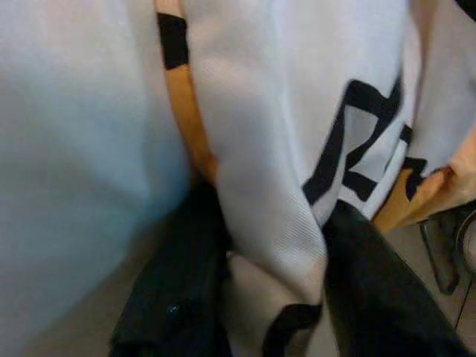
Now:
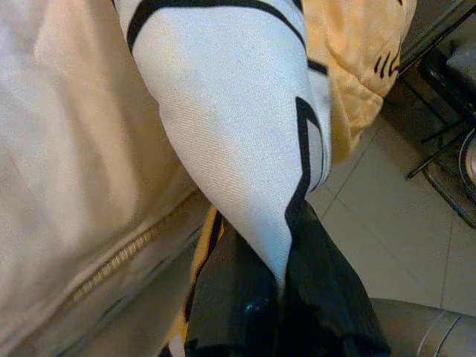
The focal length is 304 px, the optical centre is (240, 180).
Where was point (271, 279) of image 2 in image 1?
on the gripper
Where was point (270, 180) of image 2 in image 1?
moved
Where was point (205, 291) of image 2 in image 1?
on the gripper
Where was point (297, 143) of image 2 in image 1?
moved
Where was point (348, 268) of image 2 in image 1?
on the gripper
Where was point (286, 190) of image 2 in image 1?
moved
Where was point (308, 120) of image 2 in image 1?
on the gripper
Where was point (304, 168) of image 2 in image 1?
on the gripper
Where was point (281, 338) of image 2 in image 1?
on the gripper
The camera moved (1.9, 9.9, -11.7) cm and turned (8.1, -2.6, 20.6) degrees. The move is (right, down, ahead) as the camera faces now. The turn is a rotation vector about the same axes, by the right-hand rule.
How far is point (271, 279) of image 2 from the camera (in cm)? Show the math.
Match in image 1: it moves with the camera, so can't triangulate
Depth by eye ≈ 6.0 cm
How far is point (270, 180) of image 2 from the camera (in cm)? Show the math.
Match in image 1: it moved, so can't triangulate
Depth by eye ≈ 6.0 cm
